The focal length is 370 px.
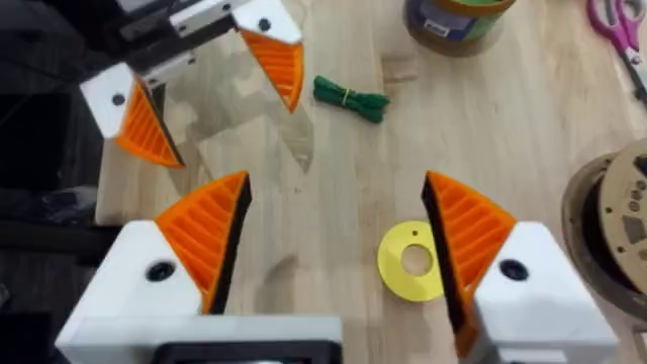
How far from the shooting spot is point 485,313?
11.5cm

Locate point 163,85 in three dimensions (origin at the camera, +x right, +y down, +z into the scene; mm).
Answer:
(-217, -120, 486)

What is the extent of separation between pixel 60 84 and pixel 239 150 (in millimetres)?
1290

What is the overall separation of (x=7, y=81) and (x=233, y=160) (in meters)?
1.433

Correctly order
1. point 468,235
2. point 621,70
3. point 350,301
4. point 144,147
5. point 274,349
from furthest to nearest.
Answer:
point 621,70 → point 350,301 → point 144,147 → point 468,235 → point 274,349

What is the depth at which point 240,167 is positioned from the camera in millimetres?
460

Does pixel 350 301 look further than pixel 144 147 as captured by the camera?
Yes

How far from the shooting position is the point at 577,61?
514 millimetres

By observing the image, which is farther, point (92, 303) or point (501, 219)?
point (501, 219)

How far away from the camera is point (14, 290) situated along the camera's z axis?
47.26 inches

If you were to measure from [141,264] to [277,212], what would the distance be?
1.033 ft

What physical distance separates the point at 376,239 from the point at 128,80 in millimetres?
301

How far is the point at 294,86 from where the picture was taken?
0.302 meters

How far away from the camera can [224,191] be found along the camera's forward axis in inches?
6.85

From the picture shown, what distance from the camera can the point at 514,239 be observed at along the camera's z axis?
144mm

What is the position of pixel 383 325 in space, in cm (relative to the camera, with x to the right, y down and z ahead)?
(6.2, 16.5, 41.1)

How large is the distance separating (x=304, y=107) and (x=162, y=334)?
403 millimetres

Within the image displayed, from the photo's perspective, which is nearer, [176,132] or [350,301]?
[350,301]

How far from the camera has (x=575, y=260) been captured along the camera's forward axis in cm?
43.3

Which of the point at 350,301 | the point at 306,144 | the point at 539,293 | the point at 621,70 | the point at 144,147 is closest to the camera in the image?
the point at 539,293

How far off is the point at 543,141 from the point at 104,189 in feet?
1.819

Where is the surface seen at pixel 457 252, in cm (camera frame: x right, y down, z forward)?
(5.2, 3.1, 14.9)

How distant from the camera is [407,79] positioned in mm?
500
